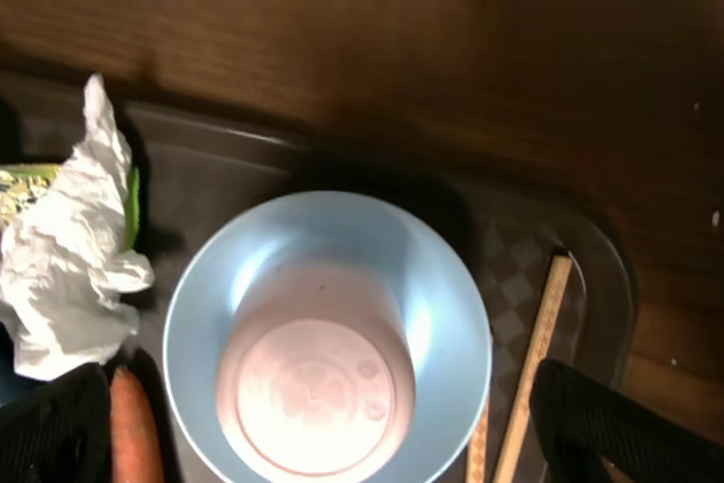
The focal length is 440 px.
finger-to-small light blue bowl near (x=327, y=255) gap: 67 mm
lateral gap from the gripper to the crumpled white tissue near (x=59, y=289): 104 mm left
remaining fingertip advance to the crumpled white tissue: 81 mm
